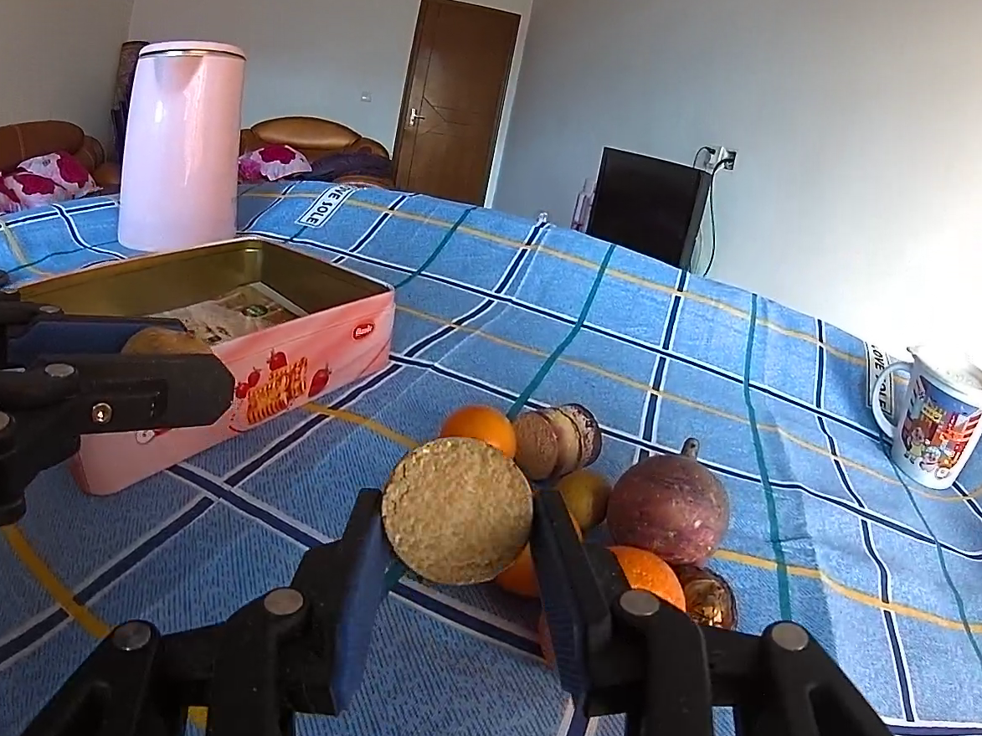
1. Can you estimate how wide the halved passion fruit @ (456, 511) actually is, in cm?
Maybe 3.3 centimetres.
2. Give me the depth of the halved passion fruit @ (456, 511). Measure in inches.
I'd say 4.3 inches.
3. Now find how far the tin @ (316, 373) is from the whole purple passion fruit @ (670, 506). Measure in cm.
Close to 18.1 centimetres.
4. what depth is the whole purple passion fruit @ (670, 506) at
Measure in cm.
It's 17.2 centimetres away.
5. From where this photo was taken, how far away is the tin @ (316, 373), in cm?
26.1 centimetres or so.
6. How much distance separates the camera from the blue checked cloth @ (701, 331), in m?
0.430 metres from the camera.
